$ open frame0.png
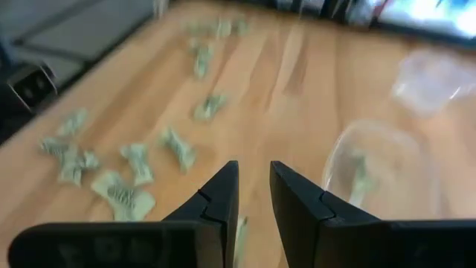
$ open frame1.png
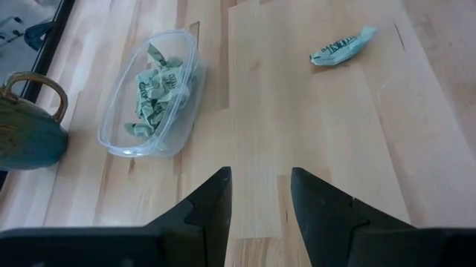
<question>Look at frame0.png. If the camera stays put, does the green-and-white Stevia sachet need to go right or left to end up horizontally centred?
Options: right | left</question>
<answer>right</answer>
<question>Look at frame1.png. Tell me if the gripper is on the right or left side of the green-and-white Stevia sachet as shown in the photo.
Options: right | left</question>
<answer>left</answer>
